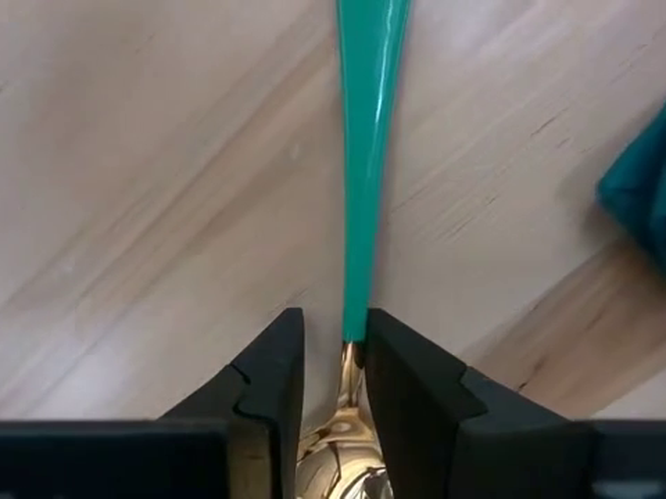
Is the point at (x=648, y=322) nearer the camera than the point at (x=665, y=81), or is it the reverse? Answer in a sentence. Looking at the point at (x=648, y=322) and the point at (x=665, y=81), what sits nearer the lens is the point at (x=665, y=81).
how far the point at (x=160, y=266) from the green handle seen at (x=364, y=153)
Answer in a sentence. The real-world distance between the point at (x=160, y=266) and the green handle seen at (x=364, y=153) is approximately 2.1 inches.
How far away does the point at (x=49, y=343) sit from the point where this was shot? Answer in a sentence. The point at (x=49, y=343) lies at roughly 4.2 inches from the camera.
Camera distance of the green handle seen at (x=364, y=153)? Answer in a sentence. The green handle seen at (x=364, y=153) is at a depth of 3.7 inches.
